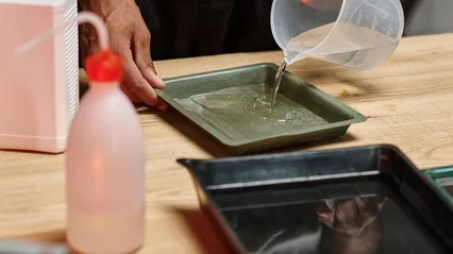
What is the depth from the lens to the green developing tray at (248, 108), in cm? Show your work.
Edges: (157, 91), (366, 118)
Physical span parallel to the image plane ≈ 24.8 cm
Span in pixels = √((366 - 157)² + (118 - 91)²) = 211 px
Focal length ≈ 1800 px
Depth = focal length · physical span / span in pixels = 1800 · 24.8 / 211 = 211.6 cm
